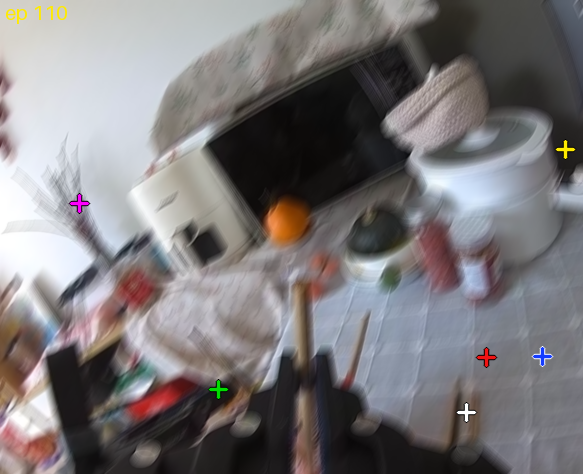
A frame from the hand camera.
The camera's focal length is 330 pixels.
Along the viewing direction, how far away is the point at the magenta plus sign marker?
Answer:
901 mm.
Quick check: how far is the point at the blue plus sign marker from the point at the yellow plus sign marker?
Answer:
417 mm.
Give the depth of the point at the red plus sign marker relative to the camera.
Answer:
322 mm.
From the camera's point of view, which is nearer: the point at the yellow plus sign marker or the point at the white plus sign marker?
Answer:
The point at the white plus sign marker.
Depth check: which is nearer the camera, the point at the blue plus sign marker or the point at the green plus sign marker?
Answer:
The point at the green plus sign marker.
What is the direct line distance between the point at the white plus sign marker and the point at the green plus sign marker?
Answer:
265 mm.
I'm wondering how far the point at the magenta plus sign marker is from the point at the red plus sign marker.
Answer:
1129 mm.
